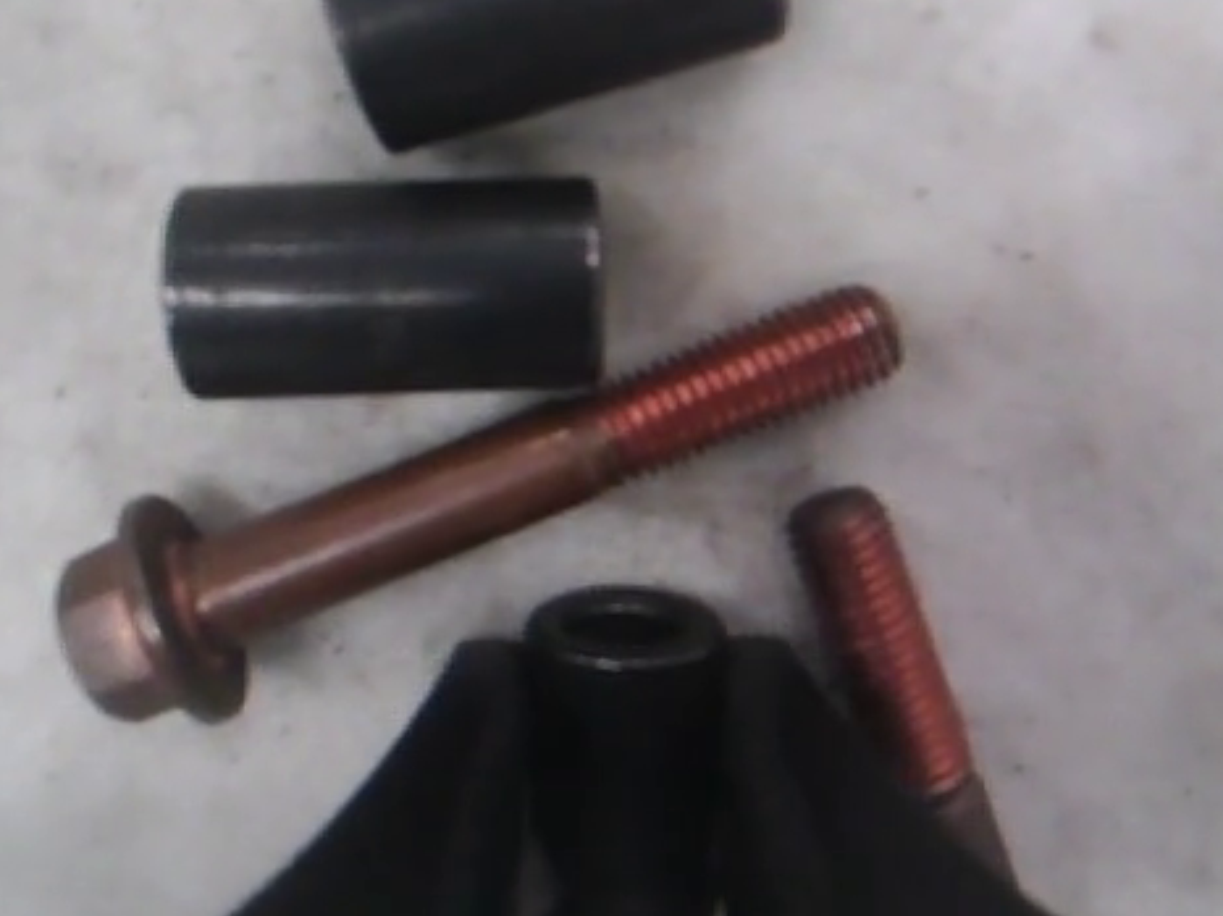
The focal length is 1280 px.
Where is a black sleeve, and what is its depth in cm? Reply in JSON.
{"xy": [623, 830], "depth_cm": 10.8}
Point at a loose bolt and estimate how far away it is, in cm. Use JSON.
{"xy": [468, 497], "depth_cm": 10.9}
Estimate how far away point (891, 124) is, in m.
0.11
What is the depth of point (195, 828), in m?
0.12
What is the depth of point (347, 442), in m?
0.12
